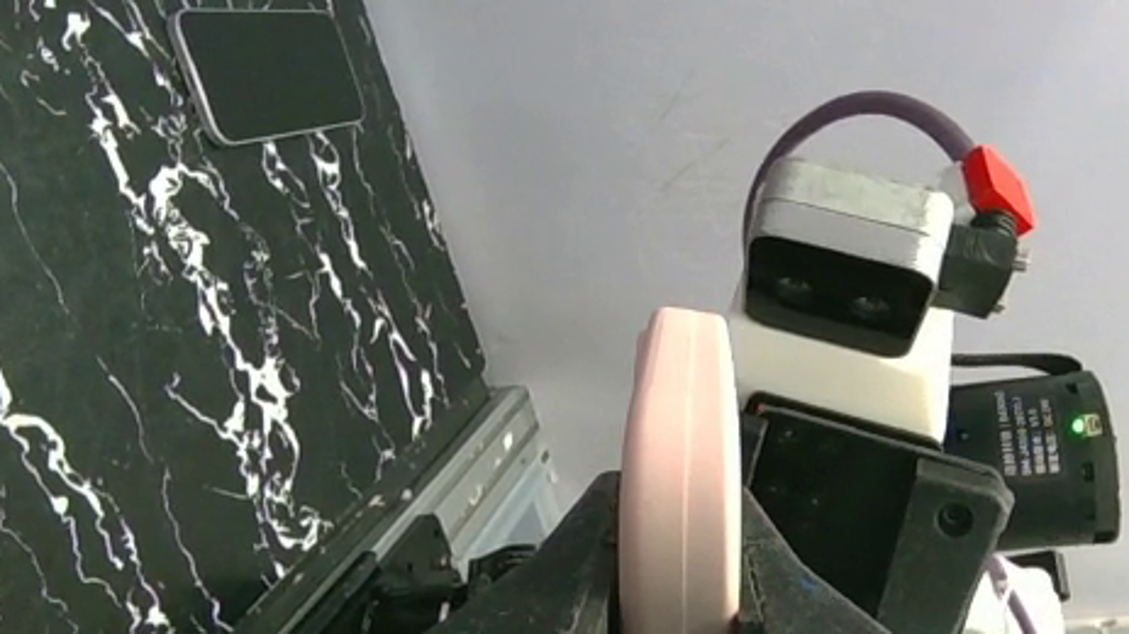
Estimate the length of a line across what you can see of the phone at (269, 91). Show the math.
Actual size ≈ 7.5 cm
Opposite edges: (255, 10), (278, 137)
Size in the image = √((278 − 255)² + (137 − 10)²) = 129 px
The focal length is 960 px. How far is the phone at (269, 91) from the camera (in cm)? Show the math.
Distance from the camera = focal length × actual size / size in the image = 960 × 7.5 / 129 = 55.8 cm
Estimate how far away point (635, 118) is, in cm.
69.0
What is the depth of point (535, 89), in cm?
69.5
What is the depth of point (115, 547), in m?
0.414
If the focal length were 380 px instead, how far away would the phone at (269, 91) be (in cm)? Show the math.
Distance from the camera = focal length × actual size / size in the image = 380 × 7.5 / 129 = 22.1 cm
